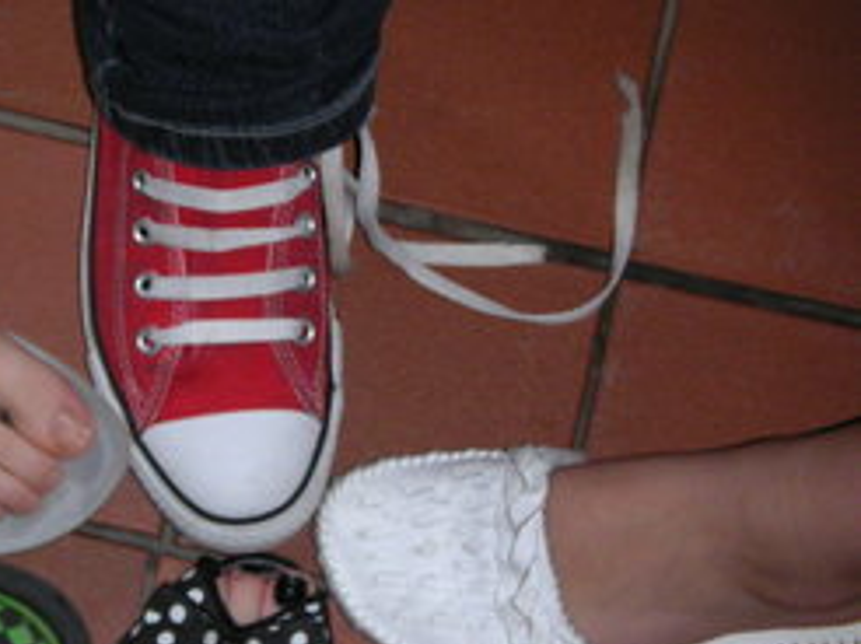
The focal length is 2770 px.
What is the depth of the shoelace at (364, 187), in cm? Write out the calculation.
Opposite edges: (136, 292), (640, 187)
Physical size ≈ 20.6 cm
Apparent size = sqrt((640 - 136)^2 + (292 - 187)^2) = 515 px
Distance = focal length * physical size / apparent size = 2770 * 20.6 / 515 = 110.8 cm
